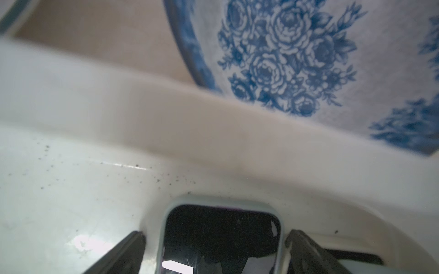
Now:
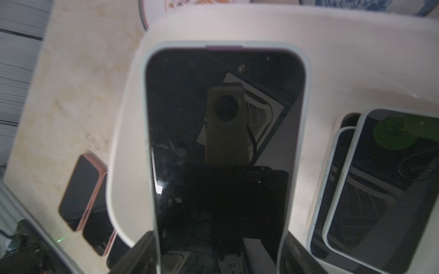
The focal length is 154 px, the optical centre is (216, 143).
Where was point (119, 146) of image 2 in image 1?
out of view
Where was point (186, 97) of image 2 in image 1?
moved
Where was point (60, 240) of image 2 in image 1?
out of view
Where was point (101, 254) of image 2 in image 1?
out of view
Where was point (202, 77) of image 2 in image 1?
moved
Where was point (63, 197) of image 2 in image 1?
out of view
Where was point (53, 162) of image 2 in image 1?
out of view
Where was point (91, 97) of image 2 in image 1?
out of view
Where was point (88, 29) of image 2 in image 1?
out of view
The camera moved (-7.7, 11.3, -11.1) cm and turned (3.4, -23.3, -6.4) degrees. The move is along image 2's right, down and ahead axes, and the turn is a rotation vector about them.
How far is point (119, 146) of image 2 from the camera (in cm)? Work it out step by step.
In image 1: out of view, so can't triangulate
Estimated depth ≈ 19.8 cm
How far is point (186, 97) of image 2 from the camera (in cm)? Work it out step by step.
In image 1: it moved, so can't triangulate
Estimated depth ≈ 6.7 cm
